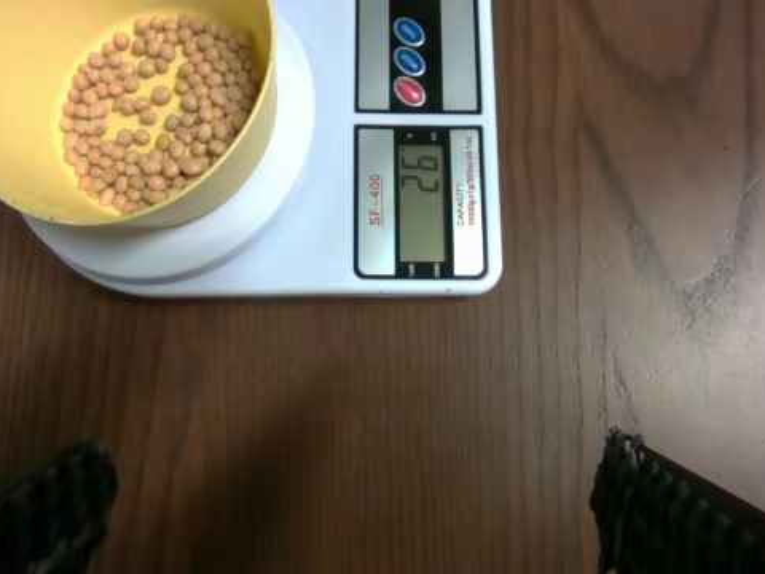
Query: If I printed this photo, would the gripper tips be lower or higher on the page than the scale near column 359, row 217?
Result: lower
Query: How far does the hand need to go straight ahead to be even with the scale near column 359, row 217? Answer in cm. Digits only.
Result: 13.9
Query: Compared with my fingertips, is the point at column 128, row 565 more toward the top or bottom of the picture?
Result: bottom
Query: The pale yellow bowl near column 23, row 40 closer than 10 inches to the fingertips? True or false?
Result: true
